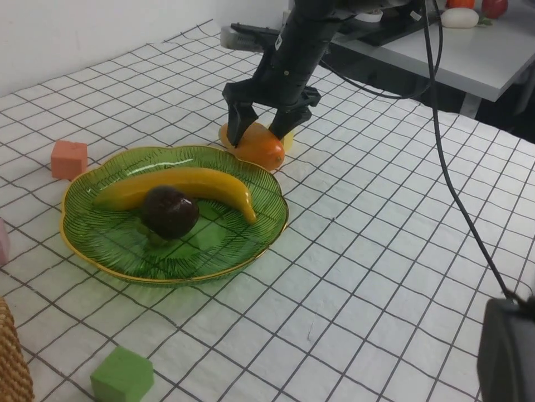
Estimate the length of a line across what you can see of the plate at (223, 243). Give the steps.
Real span ≈ 25.1 cm
Edge pixels: (61, 219), (288, 212)
Apparent span = sqrt((288 - 61)^2 + (219 - 212)^2) = 227 px
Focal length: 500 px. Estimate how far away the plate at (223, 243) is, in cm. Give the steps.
Distance from the camera = focal length * real span / apparent span = 500 * 25.1 / 227 = 55.3 cm
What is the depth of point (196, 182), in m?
0.610
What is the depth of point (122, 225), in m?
0.589
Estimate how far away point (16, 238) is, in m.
0.569
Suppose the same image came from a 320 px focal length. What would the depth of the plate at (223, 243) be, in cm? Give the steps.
Distance from the camera = focal length * real span / apparent span = 320 * 25.1 / 227 = 35.4 cm
